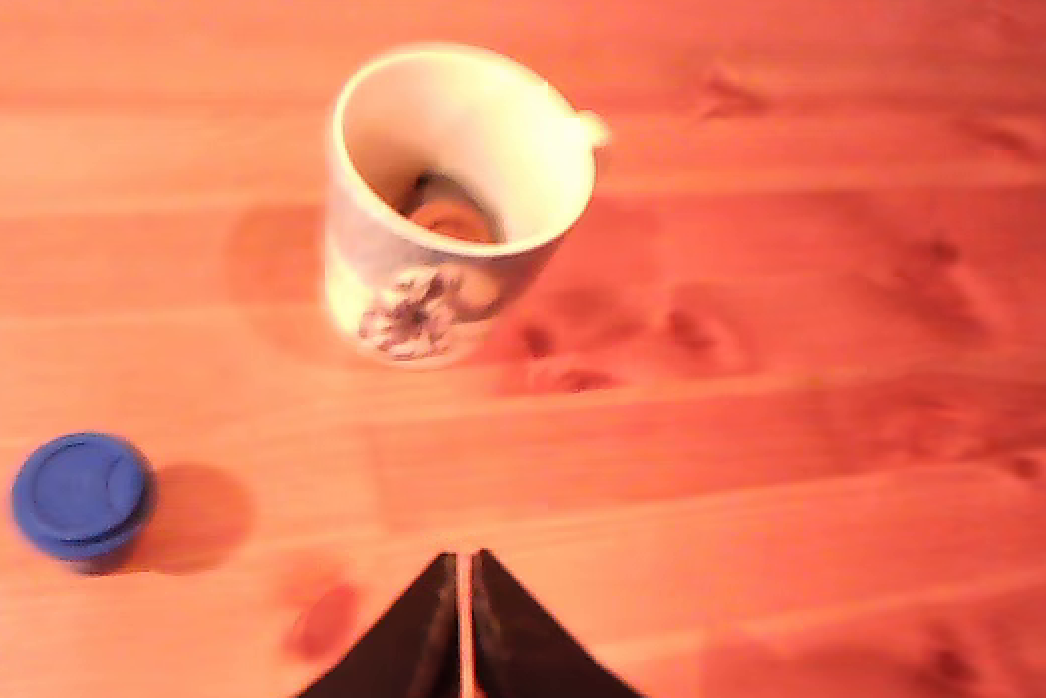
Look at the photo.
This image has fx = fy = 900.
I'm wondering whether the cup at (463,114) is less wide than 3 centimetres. no
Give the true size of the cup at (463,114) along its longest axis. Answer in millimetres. 109 millimetres.
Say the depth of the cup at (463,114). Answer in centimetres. It's about 31.4 centimetres away.
